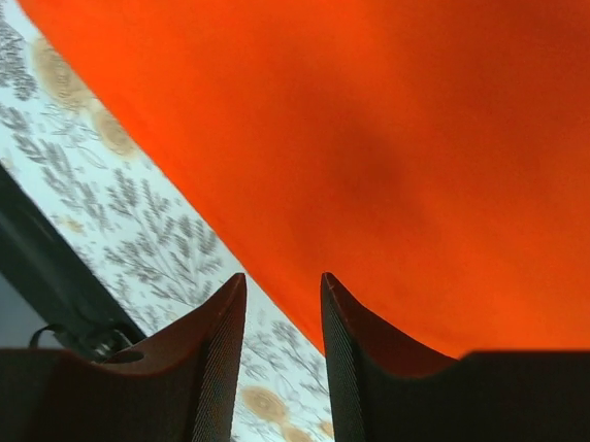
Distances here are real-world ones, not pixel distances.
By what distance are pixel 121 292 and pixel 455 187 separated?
0.820ft

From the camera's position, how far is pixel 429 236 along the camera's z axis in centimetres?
18.6

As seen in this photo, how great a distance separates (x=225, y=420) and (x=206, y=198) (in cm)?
14.6

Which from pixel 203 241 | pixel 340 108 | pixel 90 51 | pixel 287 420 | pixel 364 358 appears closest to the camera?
pixel 364 358

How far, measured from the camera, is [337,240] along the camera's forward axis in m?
0.21

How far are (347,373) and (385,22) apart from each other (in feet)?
0.42

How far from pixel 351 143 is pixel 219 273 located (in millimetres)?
123

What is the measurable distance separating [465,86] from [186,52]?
121 millimetres

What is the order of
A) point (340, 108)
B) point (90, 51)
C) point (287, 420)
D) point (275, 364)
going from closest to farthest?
1. point (340, 108)
2. point (90, 51)
3. point (275, 364)
4. point (287, 420)

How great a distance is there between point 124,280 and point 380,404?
0.920 ft

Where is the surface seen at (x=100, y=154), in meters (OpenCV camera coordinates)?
(-0.117, -0.040, 0.241)

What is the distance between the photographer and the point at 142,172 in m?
0.23

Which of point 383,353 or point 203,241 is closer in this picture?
point 383,353

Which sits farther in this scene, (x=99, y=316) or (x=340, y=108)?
(x=99, y=316)

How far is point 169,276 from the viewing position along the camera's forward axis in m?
0.27

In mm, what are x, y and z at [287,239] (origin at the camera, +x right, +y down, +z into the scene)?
(-4, 10, 217)

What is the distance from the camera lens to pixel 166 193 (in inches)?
9.29

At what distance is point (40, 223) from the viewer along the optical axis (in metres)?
0.30

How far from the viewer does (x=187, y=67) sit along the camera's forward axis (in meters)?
0.19

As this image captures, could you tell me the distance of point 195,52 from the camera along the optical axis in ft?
0.60

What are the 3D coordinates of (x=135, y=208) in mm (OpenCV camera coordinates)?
(-100, -8, 252)

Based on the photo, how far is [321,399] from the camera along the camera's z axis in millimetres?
277
